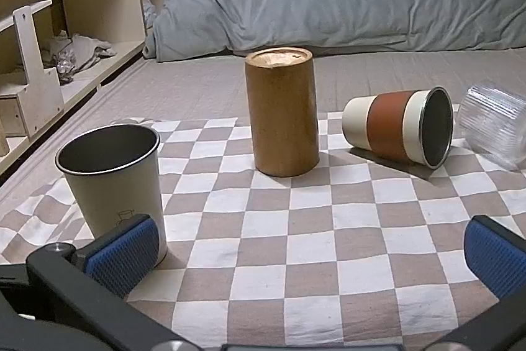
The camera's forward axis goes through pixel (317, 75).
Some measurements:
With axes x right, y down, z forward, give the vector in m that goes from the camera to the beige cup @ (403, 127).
(0.089, 0.017, 0.448)
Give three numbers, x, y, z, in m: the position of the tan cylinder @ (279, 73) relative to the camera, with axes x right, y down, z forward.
(-0.031, -0.034, 0.440)
